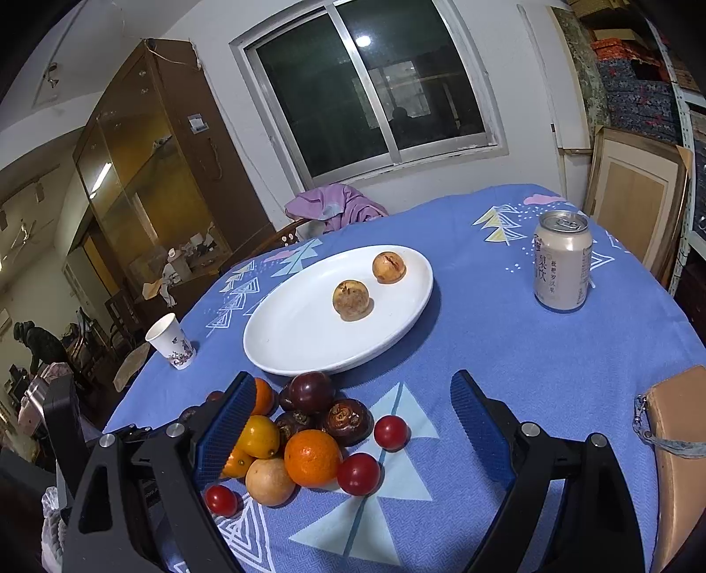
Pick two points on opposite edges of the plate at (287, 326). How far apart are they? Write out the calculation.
Real span ≈ 24.2 cm
Opposite edges: (248, 357), (431, 268)
Span in pixels = √((431 - 248)² + (357 - 268)²) = 203 px
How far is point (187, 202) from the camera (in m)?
1.17
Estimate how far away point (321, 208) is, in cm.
115.9
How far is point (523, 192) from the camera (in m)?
0.44
